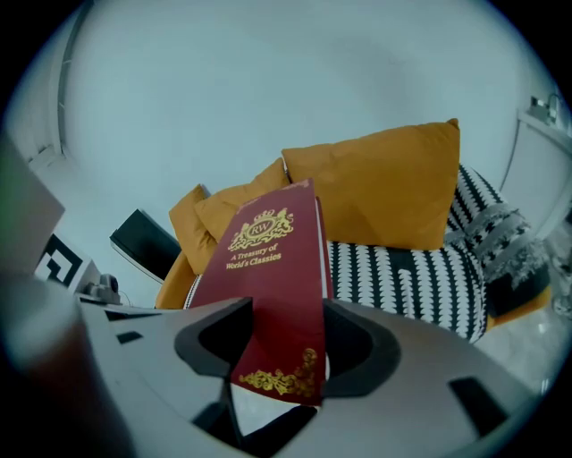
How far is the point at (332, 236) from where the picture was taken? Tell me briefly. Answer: Looking through the camera, the point at (332, 236) is about 49.3 centimeters away.
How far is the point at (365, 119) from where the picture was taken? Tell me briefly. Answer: Looking through the camera, the point at (365, 119) is about 36.3 centimeters away.
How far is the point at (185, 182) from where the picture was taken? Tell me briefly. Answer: Looking through the camera, the point at (185, 182) is about 65.0 centimeters away.
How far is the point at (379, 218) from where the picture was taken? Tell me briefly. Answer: Looking through the camera, the point at (379, 218) is about 33.9 centimeters away.
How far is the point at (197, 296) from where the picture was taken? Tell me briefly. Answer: Looking through the camera, the point at (197, 296) is about 12.9 centimeters away.
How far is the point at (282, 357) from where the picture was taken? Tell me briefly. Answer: Looking through the camera, the point at (282, 357) is about 7.3 centimeters away.
